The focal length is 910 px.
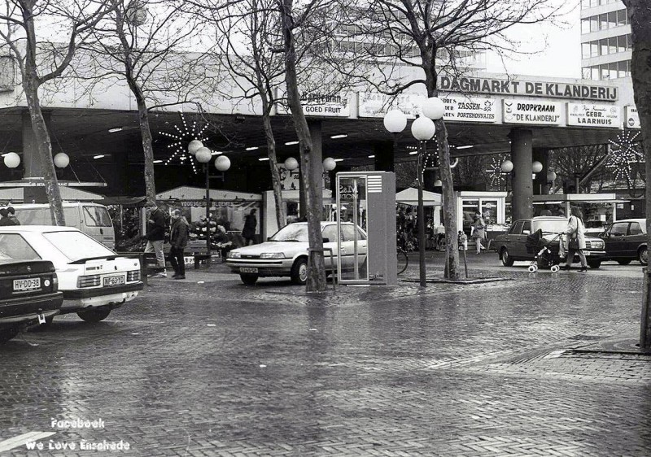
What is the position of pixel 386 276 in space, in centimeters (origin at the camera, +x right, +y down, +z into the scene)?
(133, 104, 1992)

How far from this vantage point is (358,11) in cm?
2100

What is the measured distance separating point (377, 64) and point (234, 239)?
10943mm

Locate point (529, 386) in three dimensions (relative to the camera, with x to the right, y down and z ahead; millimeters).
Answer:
(1817, 1411, 8094)

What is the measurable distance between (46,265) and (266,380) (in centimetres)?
427

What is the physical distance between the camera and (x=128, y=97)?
28875 millimetres

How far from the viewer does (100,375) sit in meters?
8.79

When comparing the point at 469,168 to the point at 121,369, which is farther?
the point at 469,168

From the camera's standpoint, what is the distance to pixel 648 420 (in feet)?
21.5

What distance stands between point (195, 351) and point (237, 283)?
38.4 feet

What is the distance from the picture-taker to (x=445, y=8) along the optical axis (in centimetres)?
2269

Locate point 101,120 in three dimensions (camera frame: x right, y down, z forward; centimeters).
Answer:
(-809, -389, 3278)

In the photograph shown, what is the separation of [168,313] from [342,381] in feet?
23.5

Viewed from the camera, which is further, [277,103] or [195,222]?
[195,222]

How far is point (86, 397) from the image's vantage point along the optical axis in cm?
763

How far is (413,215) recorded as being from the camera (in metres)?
44.9

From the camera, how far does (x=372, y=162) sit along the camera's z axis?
5838 centimetres

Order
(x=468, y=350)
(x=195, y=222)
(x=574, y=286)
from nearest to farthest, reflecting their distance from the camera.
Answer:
(x=468, y=350)
(x=574, y=286)
(x=195, y=222)

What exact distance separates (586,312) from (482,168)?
53.8 meters

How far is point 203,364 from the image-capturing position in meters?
9.38

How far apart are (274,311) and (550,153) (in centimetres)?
5031

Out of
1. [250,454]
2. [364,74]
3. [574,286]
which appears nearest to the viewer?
[250,454]

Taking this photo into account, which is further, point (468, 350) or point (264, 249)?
point (264, 249)
